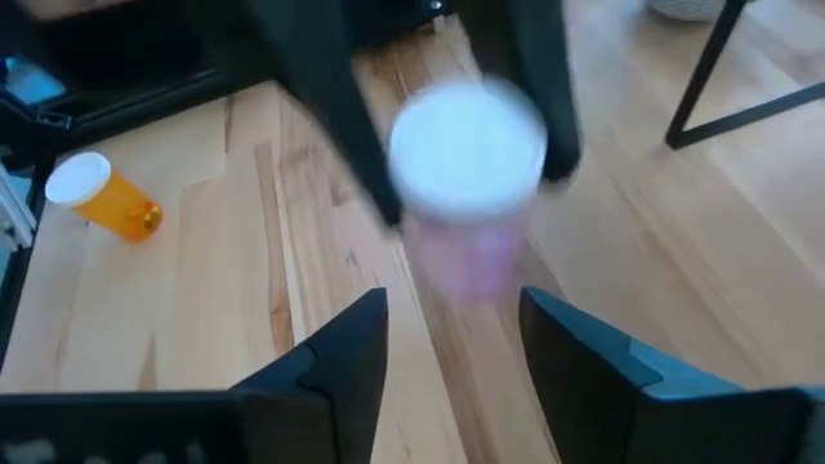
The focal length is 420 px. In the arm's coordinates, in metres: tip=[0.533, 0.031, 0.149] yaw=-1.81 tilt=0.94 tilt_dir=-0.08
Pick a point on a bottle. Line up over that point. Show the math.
Bottle: at (467, 193)
Going straight down, the gripper lands at: (497, 407)
Gap right in the image: about 0.006 m, ignoring height (the point only appears left of the landing spot because of the viewpoint)
Gap up in the image: about 0.013 m
Image right, in the arm's axes = (cos(yaw), sin(yaw)) = (cos(-1.81), sin(-1.81)) = (-0.237, -0.972)
Image up, in the arm's axes = (-sin(yaw), cos(yaw)) = (0.972, -0.237)
Move = gap right * image right + gap up * image up = 0.006 * (-0.237, -0.972) + 0.013 * (0.972, -0.237) = (0.011, -0.009) m
Target = tip + move = (0.533, 0.031) + (0.011, -0.009) = (0.544, 0.022) m
Length of the move = sqrt(0.011^2 + (-0.009)^2) = 0.014 m
Lined up already (within 0.02 m)? 0.014 < 0.02, so yes
